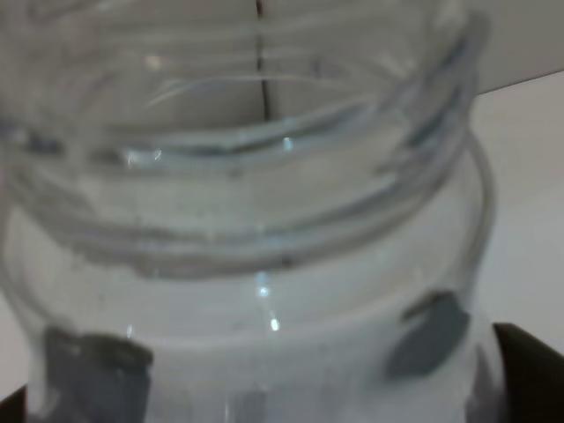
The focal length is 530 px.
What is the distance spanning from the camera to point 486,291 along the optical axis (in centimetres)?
19.6

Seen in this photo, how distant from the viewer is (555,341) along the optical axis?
175 mm

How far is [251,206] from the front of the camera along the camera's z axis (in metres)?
0.264

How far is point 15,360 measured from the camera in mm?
182

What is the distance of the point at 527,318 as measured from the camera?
18.4 cm
